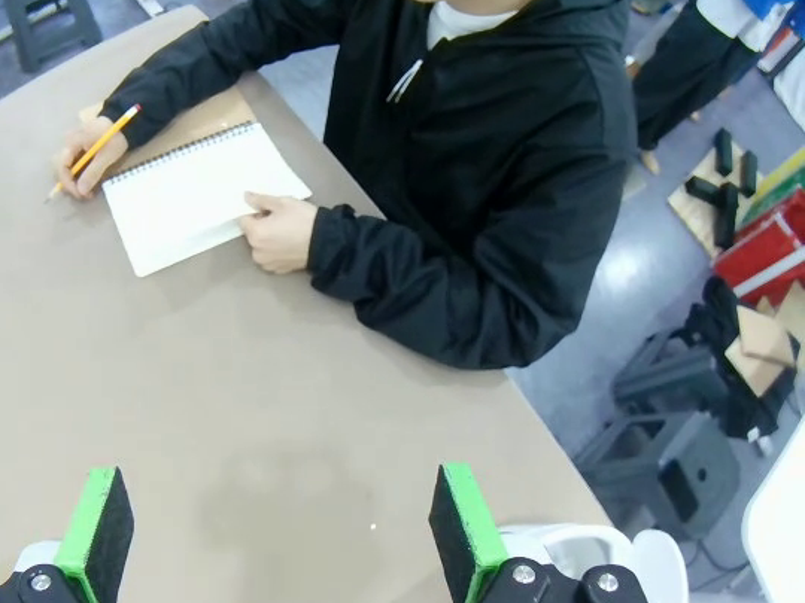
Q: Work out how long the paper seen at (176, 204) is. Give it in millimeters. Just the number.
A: 212
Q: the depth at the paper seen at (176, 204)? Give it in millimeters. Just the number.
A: 603
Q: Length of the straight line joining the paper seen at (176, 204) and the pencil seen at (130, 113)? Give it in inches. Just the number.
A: 4.9
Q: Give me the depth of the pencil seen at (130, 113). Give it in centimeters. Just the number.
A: 55.7
